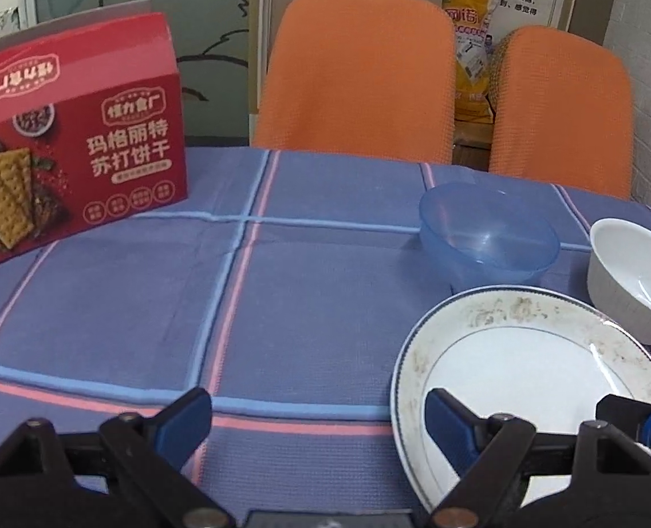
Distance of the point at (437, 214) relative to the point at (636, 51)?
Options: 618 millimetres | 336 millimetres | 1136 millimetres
1136 millimetres
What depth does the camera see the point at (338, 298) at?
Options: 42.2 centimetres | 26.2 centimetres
26.2 centimetres
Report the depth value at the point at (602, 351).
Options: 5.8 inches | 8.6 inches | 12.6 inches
8.6 inches
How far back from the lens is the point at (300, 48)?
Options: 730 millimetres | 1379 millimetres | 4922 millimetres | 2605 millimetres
730 millimetres
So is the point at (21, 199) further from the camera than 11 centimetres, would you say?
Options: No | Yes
Yes
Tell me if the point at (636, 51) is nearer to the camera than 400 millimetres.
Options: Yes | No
No
